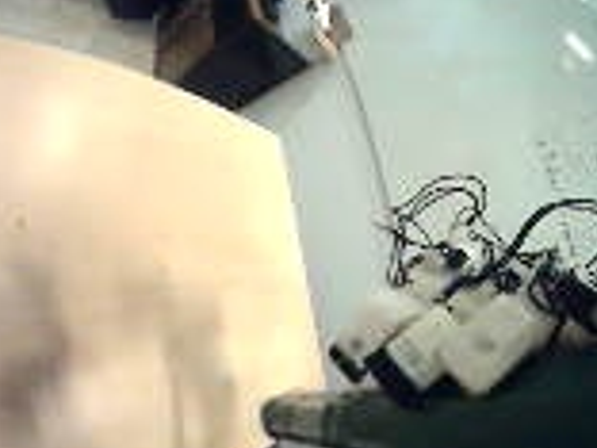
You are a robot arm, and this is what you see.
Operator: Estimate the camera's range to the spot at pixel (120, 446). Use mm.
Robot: Somewhere near 258 millimeters.
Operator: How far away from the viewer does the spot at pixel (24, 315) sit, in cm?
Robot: The camera is 23.1 centimeters from the spot at pixel (24, 315).
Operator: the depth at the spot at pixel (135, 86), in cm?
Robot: The spot at pixel (135, 86) sits about 46.6 centimeters away.
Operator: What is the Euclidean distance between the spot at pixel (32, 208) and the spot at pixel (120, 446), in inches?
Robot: The distance is about 13.0 inches.
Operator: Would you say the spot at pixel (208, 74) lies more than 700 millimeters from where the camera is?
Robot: yes
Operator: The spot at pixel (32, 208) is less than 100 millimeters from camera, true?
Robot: no
